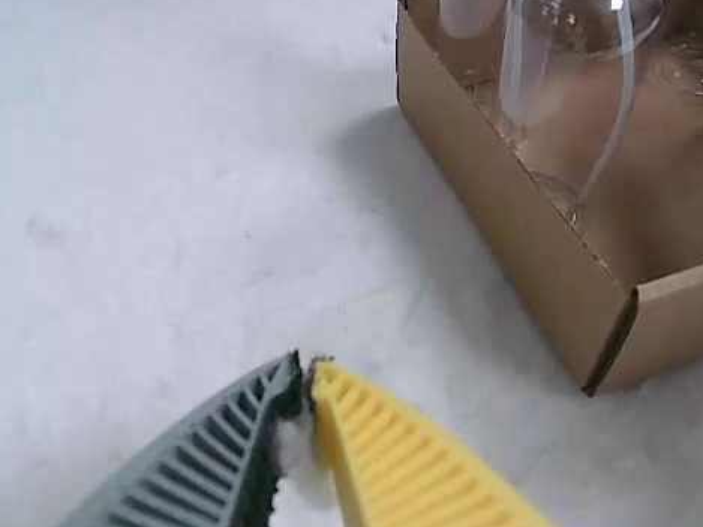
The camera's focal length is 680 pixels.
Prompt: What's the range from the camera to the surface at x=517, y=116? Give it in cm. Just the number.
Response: 21.4

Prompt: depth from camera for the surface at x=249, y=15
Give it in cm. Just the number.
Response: 34.5

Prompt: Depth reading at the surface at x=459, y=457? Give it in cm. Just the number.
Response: 10.3

